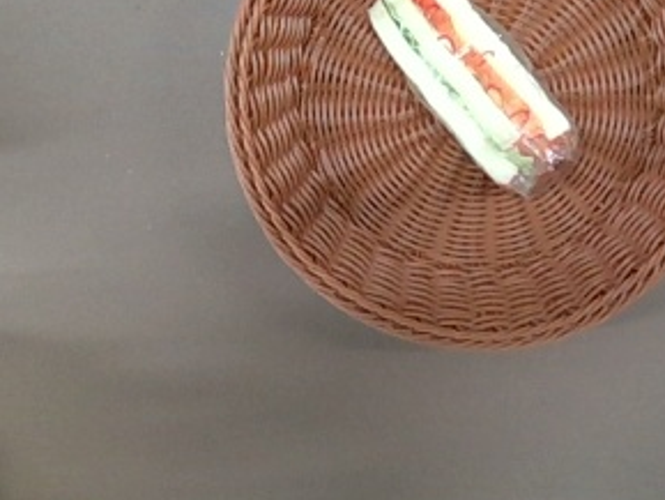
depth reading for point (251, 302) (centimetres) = 61.1
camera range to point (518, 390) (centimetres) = 60.4
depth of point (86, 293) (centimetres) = 62.6
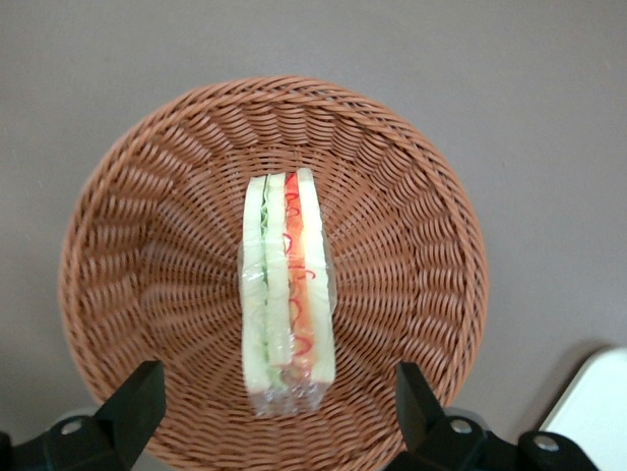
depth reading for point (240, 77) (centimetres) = 30.4
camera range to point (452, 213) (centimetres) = 26.1
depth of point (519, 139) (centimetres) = 31.7
